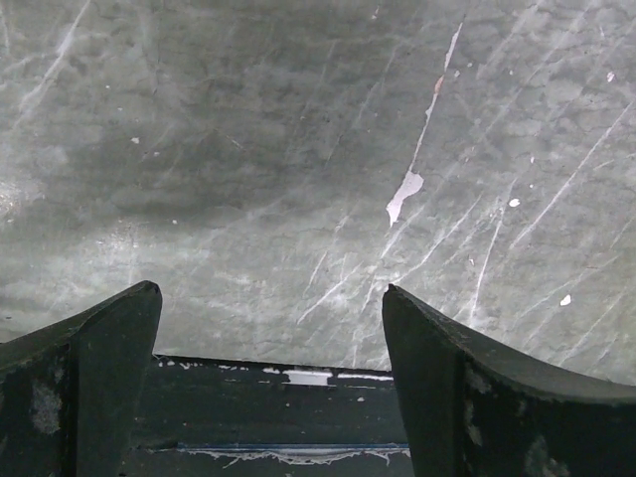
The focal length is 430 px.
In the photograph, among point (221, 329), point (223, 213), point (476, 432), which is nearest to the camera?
point (476, 432)

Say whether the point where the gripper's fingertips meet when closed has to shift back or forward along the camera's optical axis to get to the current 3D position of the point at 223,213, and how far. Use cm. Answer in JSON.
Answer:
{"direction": "forward", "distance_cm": 7.7}

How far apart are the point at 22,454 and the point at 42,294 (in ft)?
0.544

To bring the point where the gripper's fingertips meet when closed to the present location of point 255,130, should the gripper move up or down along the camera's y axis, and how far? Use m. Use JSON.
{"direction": "up", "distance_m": 0.073}

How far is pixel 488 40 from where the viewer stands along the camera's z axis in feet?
0.796

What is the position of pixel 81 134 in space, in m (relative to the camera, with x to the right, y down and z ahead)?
(-0.109, -0.048, 0.189)

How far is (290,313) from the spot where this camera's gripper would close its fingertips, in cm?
11.6

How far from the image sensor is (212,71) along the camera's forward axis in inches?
7.85

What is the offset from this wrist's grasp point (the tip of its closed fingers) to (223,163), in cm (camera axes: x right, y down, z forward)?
(-3.2, -5.7, 6.8)

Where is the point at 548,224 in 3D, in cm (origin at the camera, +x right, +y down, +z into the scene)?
(15.8, -1.0, 30.6)

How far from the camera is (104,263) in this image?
0.699ft

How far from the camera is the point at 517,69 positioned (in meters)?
0.255

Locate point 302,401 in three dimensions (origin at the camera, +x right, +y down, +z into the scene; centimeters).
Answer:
(-1.1, 11.0, 28.7)

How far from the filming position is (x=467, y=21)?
9.24 inches

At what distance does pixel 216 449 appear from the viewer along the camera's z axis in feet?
0.893

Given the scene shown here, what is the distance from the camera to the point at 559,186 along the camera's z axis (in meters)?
0.298

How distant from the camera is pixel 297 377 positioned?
0.279 meters

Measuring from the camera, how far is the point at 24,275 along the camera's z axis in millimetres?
201

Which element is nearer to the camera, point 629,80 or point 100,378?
point 100,378

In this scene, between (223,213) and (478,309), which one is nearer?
(223,213)

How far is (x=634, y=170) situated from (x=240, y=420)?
1.055 ft

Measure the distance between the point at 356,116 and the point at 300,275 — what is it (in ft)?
0.312

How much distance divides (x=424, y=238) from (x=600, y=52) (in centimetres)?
15.4

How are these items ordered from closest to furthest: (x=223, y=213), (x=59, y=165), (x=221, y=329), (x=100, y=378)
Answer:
1. (x=100, y=378)
2. (x=59, y=165)
3. (x=223, y=213)
4. (x=221, y=329)

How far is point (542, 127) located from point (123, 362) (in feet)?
0.891

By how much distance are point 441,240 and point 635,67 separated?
16.4 centimetres

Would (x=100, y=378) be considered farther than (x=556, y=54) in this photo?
No
